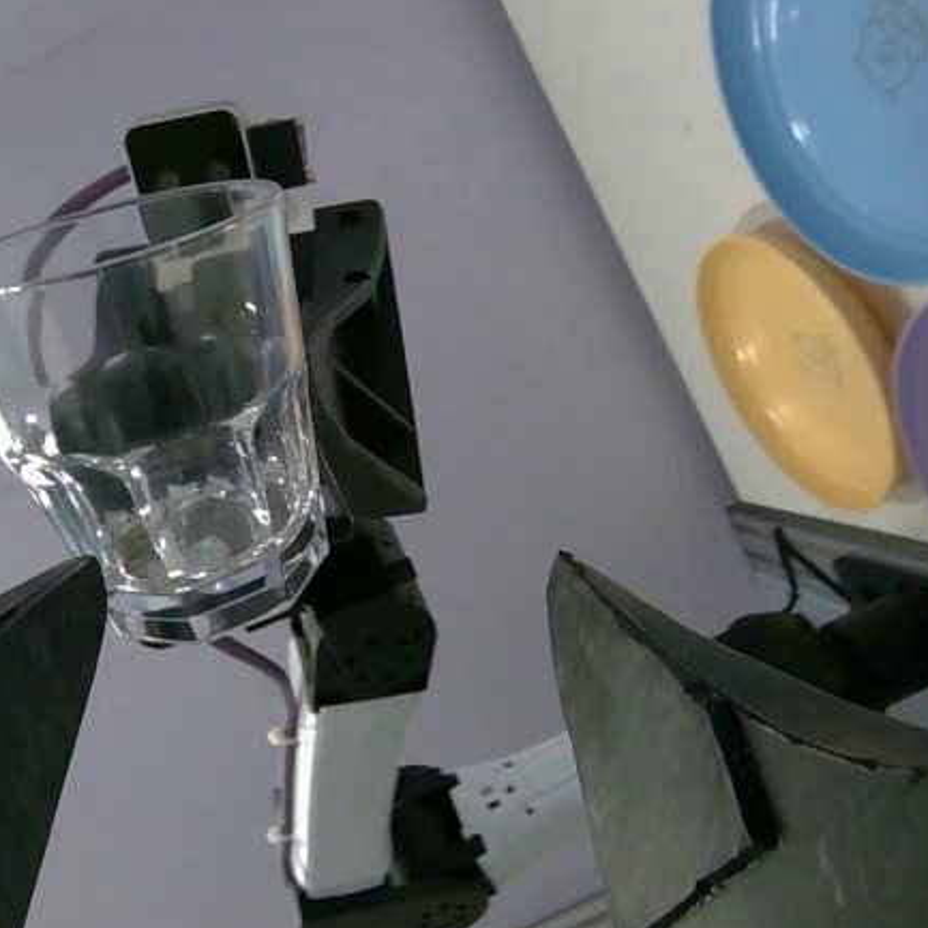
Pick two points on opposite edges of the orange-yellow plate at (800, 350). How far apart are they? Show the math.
True size ~ 18.9 cm
Opposite edges: (734, 235), (884, 501)
Apparent size = sqrt((884 - 734)**2 + (501 - 235)**2) = 305 px
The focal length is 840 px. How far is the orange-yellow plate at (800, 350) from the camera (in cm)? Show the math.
Depth = focal length * true size / apparent size = 840 * 18.9 / 305 = 52.1 cm
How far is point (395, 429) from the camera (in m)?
0.233
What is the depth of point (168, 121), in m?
0.278
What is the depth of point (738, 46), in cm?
43.9
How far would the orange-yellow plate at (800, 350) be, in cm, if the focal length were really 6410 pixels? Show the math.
Depth = focal length * true size / apparent size = 6410 * 18.9 / 305 = 397.2 cm
